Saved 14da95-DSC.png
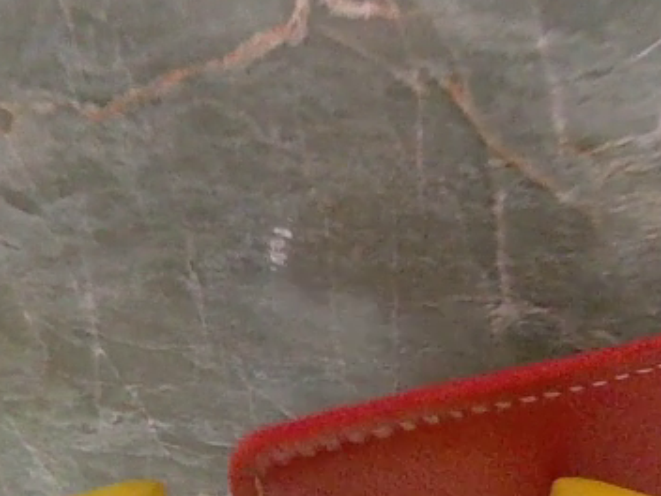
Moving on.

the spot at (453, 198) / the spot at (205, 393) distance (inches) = 2.3
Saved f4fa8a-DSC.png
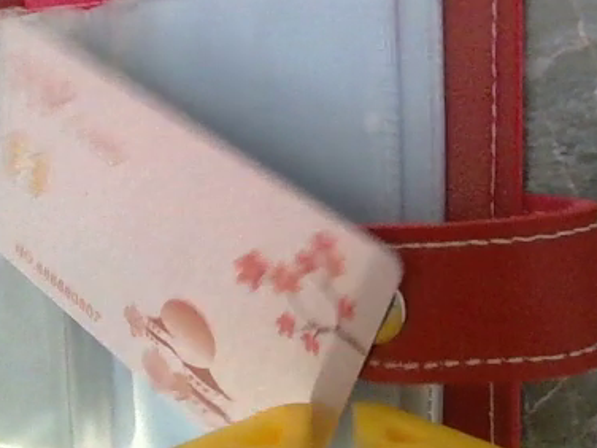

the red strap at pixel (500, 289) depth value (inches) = 3.1
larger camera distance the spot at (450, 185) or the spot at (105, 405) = spot at (105, 405)
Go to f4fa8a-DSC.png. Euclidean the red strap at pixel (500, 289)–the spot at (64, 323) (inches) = 3.6
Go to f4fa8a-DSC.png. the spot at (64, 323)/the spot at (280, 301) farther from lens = spot at (64, 323)
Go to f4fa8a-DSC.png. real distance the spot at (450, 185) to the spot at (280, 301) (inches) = 1.2
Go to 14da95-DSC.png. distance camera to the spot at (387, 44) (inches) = 3.8
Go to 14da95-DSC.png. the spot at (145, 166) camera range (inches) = 4.6
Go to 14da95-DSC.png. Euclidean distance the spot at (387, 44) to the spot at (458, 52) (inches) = 0.4
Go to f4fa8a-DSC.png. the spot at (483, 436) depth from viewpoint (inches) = 3.7
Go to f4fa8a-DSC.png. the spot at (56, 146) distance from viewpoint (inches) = 4.5
